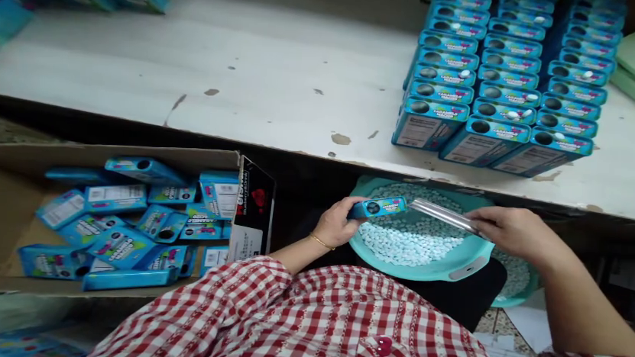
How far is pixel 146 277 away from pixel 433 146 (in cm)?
53.3

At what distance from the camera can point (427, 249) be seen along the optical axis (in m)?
0.49

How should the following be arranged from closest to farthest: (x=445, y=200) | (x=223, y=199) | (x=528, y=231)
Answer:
(x=528, y=231) → (x=223, y=199) → (x=445, y=200)

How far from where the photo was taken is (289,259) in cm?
33.6

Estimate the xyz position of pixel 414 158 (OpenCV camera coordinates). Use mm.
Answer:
(157, -44, 382)

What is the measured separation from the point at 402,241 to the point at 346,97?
0.40 metres

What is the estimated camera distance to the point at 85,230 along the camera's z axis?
572 millimetres

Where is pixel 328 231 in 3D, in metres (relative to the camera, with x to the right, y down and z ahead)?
(0.016, 0.107, 0.359)

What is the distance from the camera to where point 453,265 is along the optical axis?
40.9 centimetres

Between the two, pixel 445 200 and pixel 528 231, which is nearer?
pixel 528 231

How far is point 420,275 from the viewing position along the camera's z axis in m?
0.39

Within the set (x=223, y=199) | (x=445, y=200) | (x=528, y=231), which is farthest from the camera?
(x=445, y=200)

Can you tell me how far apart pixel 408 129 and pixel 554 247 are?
0.868 ft

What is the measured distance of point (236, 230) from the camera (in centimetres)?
38.9

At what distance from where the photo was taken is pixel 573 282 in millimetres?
172

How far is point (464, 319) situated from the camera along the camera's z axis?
0.36m

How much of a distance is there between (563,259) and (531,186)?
20.3 centimetres

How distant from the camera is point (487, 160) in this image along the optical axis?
1.101 feet

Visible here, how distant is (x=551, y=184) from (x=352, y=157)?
33.5cm

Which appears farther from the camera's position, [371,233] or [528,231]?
[371,233]

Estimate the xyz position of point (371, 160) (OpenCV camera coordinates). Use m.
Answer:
(0.087, -0.038, 0.389)

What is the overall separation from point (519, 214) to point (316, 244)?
0.27 m
